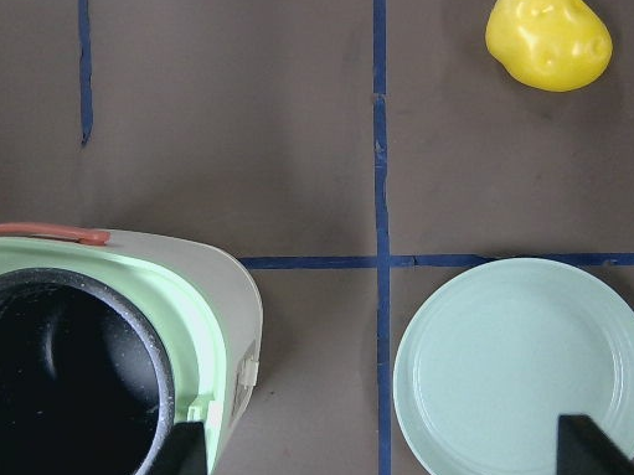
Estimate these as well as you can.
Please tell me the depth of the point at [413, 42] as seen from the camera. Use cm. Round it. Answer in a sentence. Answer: The depth of the point at [413, 42] is 45 cm.
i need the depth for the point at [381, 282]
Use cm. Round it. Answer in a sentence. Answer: The range from the camera to the point at [381, 282] is 47 cm.
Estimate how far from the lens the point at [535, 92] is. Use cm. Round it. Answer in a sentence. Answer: Seen from the camera, the point at [535, 92] lies at a depth of 45 cm.
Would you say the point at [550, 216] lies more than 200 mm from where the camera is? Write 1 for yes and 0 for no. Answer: 1
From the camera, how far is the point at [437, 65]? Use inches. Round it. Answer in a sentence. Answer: The point at [437, 65] appears at a camera distance of 18 in.
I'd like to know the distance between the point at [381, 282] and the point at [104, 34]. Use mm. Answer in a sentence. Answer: The direct distance between the point at [381, 282] and the point at [104, 34] works out to 310 mm.
